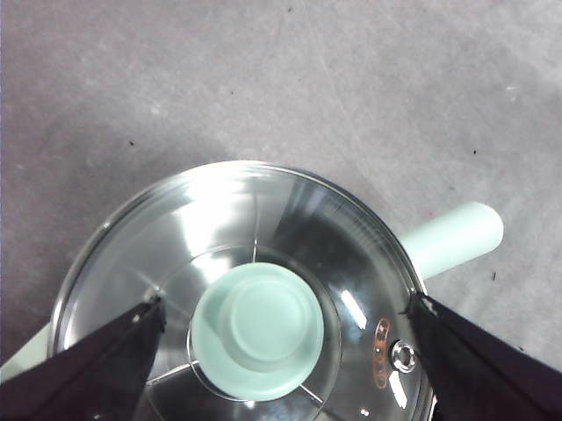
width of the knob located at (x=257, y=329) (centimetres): 5
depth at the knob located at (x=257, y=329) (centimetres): 13
